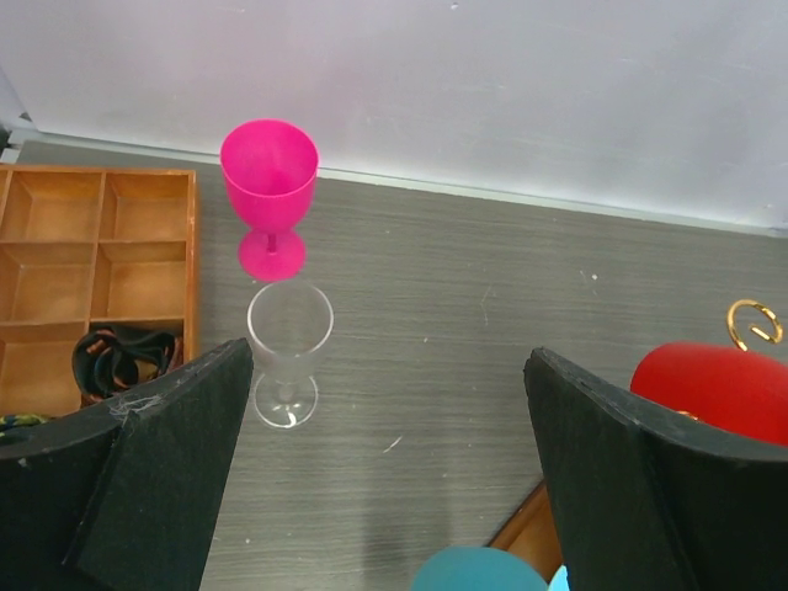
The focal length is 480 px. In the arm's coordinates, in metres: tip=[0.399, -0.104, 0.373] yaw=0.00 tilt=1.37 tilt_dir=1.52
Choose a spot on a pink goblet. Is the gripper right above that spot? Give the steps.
Pink goblet: pixel (266, 156)
Spot straight below the gripper: (308, 484)
Offset right in the image ≈ -0.071 m
Offset up in the image ≈ 0.274 m
Image right, in the arm's axes = (cos(yaw), sin(yaw)) = (cos(0.00), sin(0.00)) = (1.000, 0.000)
Image up, in the arm's axes = (-sin(yaw), cos(yaw)) = (0.000, 1.000)
Move = offset right × image right + offset up × image up = -0.071 × (1.000, 0.000) + 0.274 × (0.000, 1.000) = (-0.071, 0.274) m
Target = tip + move = (0.399, -0.104) + (-0.071, 0.274) = (0.328, 0.170) m
Length of the move = √((-0.071)² + 0.274²) = 0.283 m
Lined up (within 0.02 m)? 0.283 ≥ 0.02, so no
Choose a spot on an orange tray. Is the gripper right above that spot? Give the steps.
Orange tray: pixel (100, 240)
Spot straight below the gripper: (308, 484)
Offset right in the image ≈ -0.223 m
Offset up in the image ≈ 0.211 m
Image right, in the arm's axes = (cos(yaw), sin(yaw)) = (cos(0.00), sin(0.00)) = (1.000, 0.000)
Image up, in the arm's axes = (-sin(yaw), cos(yaw)) = (0.000, 1.000)
Move = offset right × image right + offset up × image up = -0.223 × (1.000, 0.000) + 0.211 × (0.000, 1.000) = (-0.223, 0.211) m
Target = tip + move = (0.399, -0.104) + (-0.223, 0.211) = (0.176, 0.107) m
Length of the move = √((-0.223)² + 0.211²) = 0.307 m
Lined up (within 0.02 m)? 0.307 ≥ 0.02, so no
